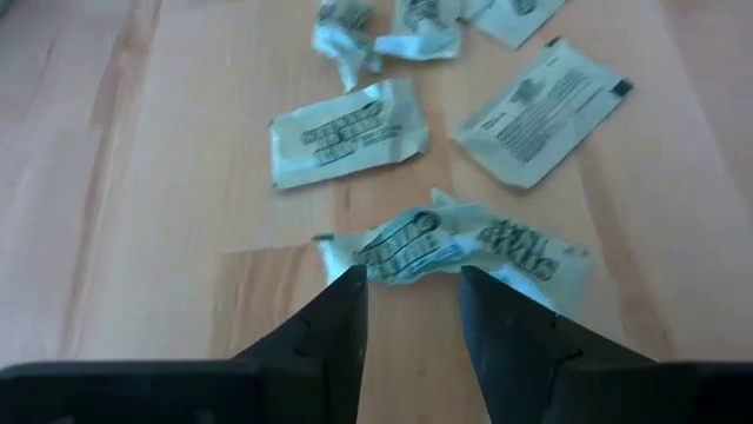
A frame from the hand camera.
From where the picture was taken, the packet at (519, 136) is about 0.135 m away.
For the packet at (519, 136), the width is 0.033 m.
